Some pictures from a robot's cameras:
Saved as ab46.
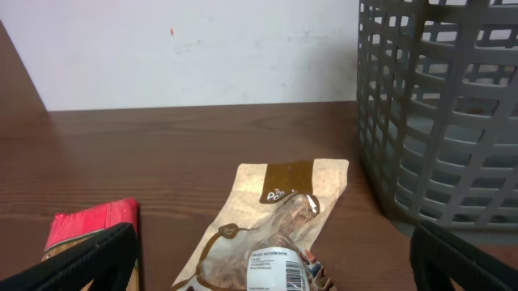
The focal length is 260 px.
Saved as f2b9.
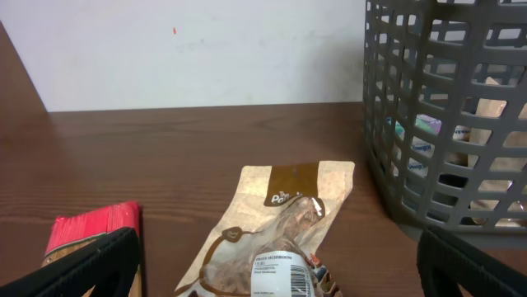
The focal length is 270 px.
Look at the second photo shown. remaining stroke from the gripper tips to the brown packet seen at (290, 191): 22 centimetres
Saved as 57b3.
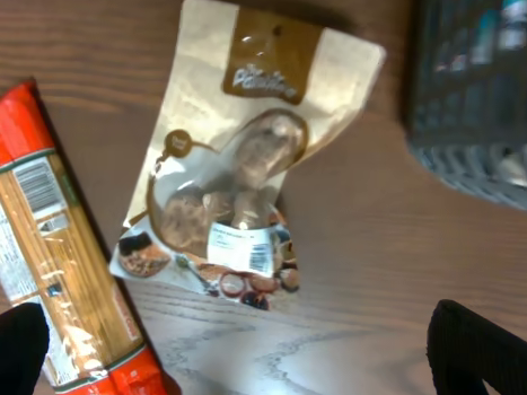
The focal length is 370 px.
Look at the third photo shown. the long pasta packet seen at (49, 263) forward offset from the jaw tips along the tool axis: 17 centimetres
